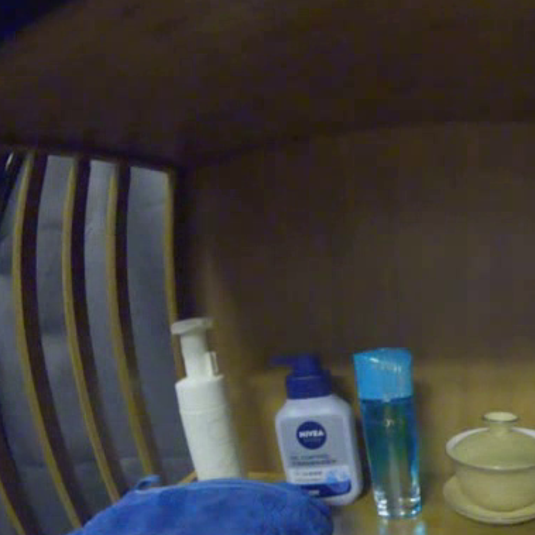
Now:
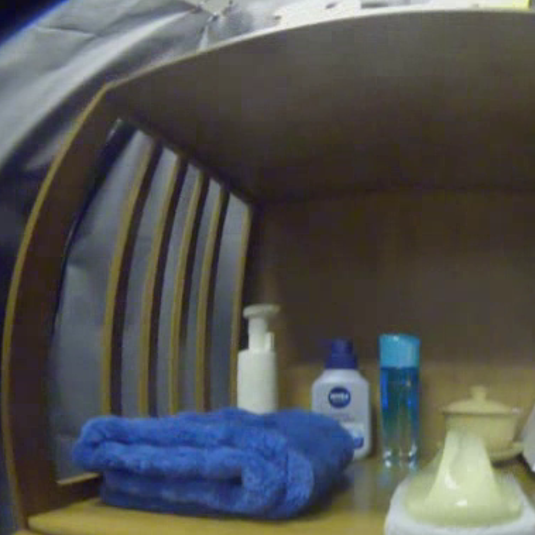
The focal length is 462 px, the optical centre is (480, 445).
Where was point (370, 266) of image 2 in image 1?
[337, 233]
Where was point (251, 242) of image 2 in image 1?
[178, 218]
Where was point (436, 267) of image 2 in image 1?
[431, 229]
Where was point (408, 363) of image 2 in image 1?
[398, 392]
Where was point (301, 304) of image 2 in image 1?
[250, 291]
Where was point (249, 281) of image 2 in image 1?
[181, 268]
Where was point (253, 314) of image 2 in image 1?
[185, 330]
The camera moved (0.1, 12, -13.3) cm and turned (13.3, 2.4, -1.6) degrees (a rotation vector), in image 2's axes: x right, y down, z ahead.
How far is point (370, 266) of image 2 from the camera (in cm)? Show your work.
Match in image 1: (337, 233)
Lens distortion: too large to triangulate
Depth by eye ≈ 50.6 cm
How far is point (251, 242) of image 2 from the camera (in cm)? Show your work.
Match in image 1: (178, 218)
Lens distortion: too large to triangulate
Depth by eye ≈ 47.9 cm
